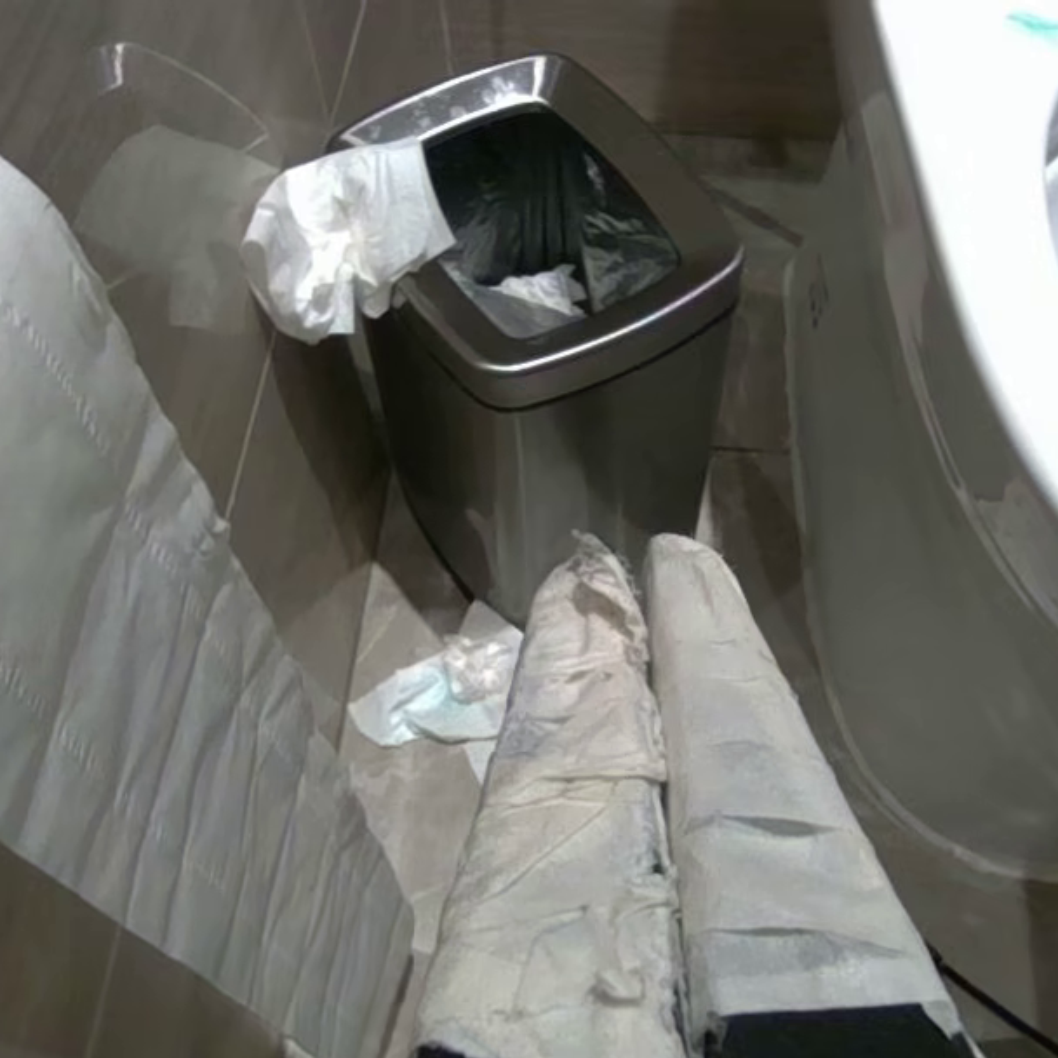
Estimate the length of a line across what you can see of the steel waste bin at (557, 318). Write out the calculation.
Real size ~ 30.5 cm
Edge pixels: (491, 67), (619, 548)
Apparent size = sqrt((619 - 491)**2 + (548 - 67)**2) = 498 px
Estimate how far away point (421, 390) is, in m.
0.65
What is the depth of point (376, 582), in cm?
87.8
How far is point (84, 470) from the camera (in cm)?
21.9
